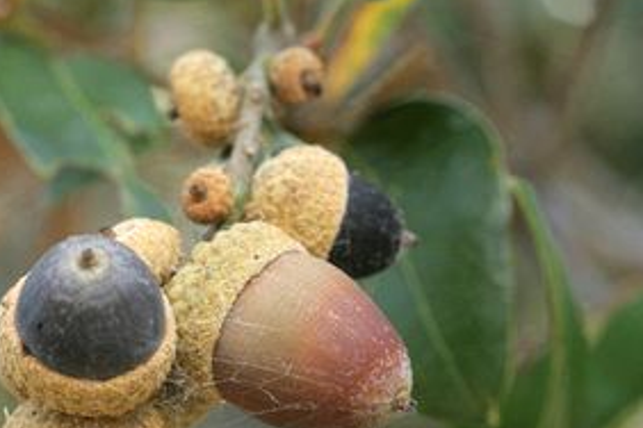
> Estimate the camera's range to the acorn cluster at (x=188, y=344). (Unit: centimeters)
24.1
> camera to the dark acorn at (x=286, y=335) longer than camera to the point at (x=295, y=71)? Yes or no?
no
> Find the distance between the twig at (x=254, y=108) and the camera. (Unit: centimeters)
27.5
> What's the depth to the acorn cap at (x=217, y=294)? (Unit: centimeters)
24.0
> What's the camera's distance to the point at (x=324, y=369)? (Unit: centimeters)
23.6
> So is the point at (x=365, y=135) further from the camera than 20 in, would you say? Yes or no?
no
